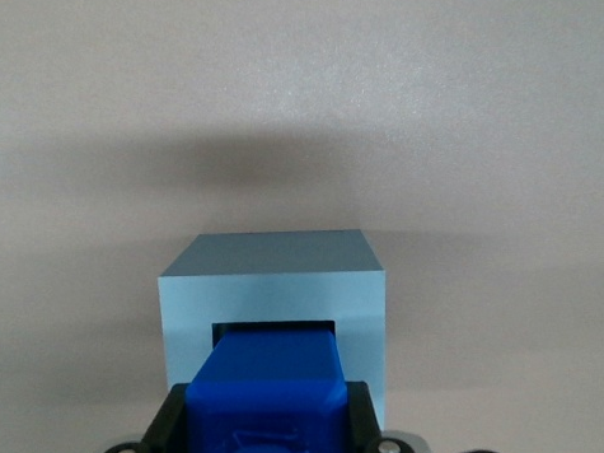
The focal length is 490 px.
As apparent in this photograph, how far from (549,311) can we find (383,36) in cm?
18.1

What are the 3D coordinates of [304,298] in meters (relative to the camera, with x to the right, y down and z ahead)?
(0.001, 0.028, 0.194)

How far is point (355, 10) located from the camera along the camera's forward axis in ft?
0.821

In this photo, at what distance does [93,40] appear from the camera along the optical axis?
252 millimetres

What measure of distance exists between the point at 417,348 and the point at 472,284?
0.159ft

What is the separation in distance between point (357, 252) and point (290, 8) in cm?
13.0

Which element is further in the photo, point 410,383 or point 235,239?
point 410,383

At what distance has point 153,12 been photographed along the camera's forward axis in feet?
0.820

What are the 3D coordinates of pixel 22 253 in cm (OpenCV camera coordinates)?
(-15.6, 1.5, 27.3)

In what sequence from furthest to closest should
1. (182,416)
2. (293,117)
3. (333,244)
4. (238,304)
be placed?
(293,117) > (333,244) > (238,304) > (182,416)

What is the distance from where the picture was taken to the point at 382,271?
7.55 inches

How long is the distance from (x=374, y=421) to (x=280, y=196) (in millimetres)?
163

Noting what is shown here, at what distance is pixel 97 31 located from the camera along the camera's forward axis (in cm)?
25.1

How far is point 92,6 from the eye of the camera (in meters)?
0.249

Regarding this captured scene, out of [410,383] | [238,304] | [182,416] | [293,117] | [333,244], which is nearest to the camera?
[182,416]

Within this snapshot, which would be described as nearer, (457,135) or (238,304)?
(238,304)

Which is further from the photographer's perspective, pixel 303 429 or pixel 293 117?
pixel 293 117

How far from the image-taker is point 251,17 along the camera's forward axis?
251mm

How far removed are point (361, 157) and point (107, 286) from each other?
6.28 inches

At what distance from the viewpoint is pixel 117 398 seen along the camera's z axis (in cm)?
28.9

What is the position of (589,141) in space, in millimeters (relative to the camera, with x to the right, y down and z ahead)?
(156, -46, 263)

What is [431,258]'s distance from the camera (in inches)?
10.80

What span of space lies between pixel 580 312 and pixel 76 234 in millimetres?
289
